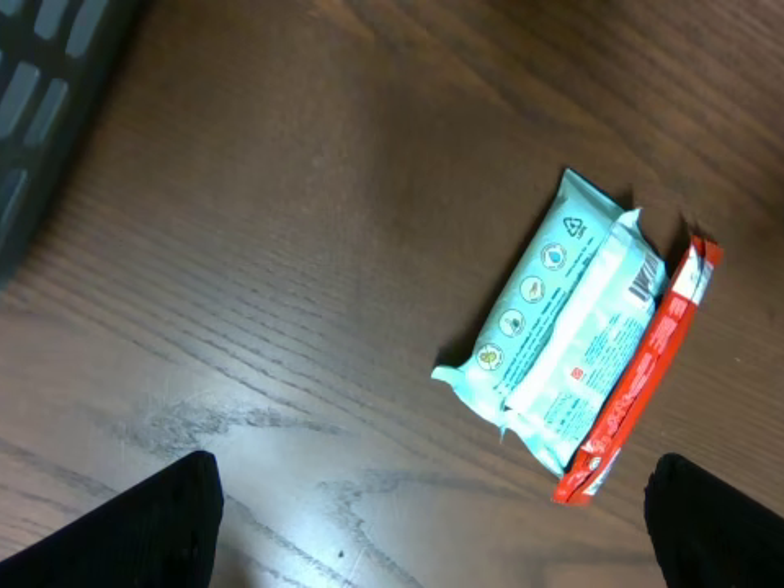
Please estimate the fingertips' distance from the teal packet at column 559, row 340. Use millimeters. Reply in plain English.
The straight-line distance between the gripper tips and the teal packet at column 559, row 340 is 170 mm.
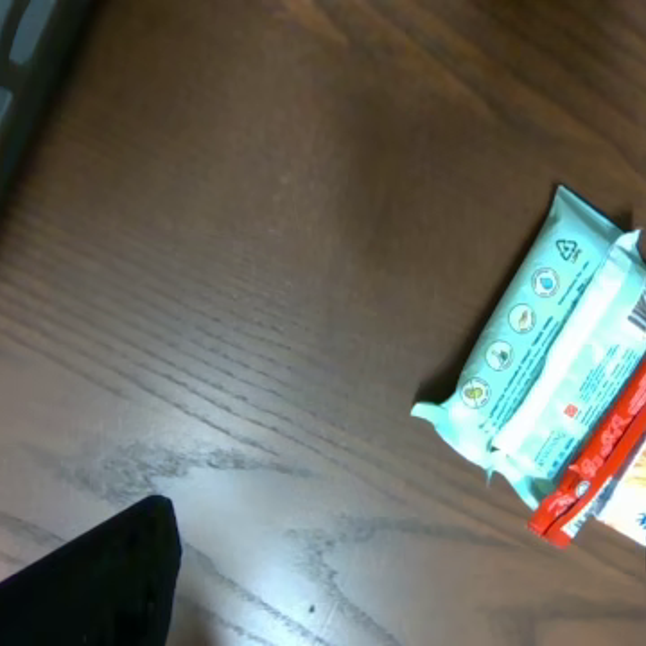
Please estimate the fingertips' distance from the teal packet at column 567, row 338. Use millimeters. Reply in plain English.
The straight-line distance between the gripper tips and the teal packet at column 567, row 338 is 175 mm.
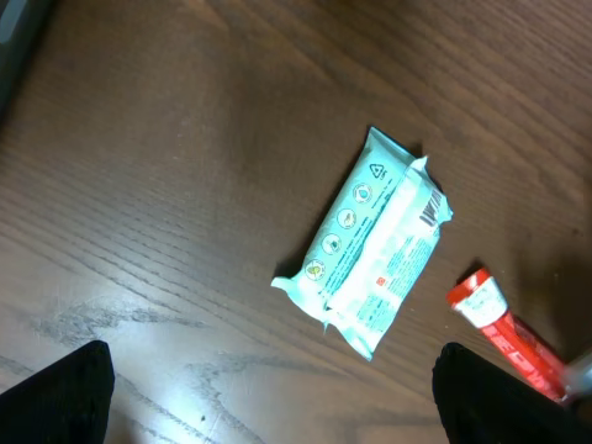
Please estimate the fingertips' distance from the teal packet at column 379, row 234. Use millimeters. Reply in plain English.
The straight-line distance between the gripper tips and the teal packet at column 379, row 234 is 175 mm.
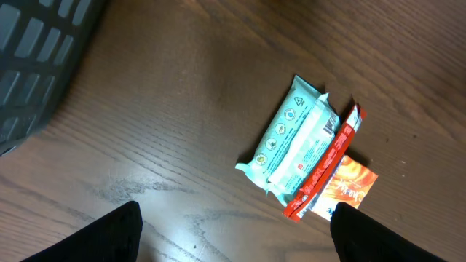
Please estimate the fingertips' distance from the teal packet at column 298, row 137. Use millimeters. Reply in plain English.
The straight-line distance between the gripper tips and the teal packet at column 298, row 137 is 175 mm.
